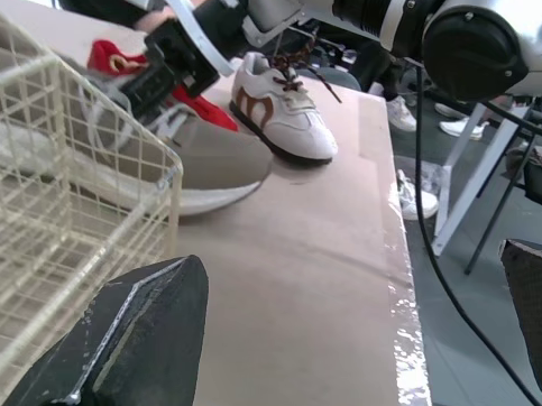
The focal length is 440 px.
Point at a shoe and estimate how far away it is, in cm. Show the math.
Position in the image: (271, 102)
Opposite edges: (239, 70), (333, 158)
Apparent size = sqrt((333 - 239)^2 + (158 - 70)^2) = 129 px
Physical size: about 13.8 cm
Depth = focal length * physical size / apparent size = 440 * 13.8 / 129 = 47.1 cm
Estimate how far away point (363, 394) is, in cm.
25.6
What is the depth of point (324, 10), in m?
0.295
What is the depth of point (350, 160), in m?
0.477
